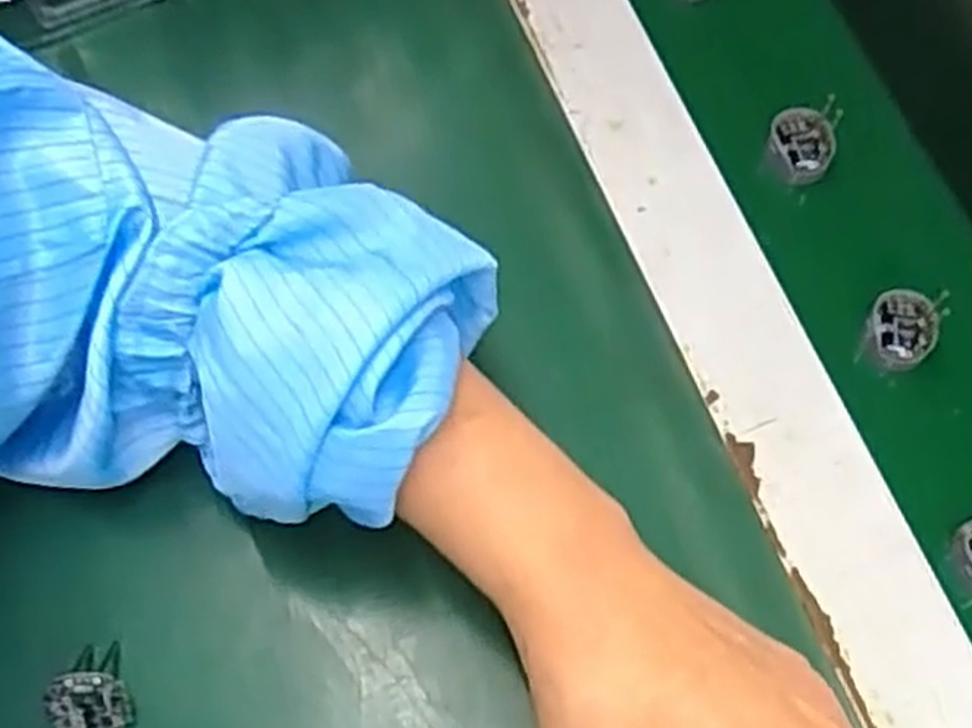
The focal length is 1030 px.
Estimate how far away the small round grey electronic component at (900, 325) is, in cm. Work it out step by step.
Edge pixels: (864, 330), (940, 330)
Physical span ≈ 3.0 cm
Span in the image = 940 − 864 = 76 px
Depth = focal length × physical span / span in the image = 1030 × 3.0 / 76 = 40.7 cm
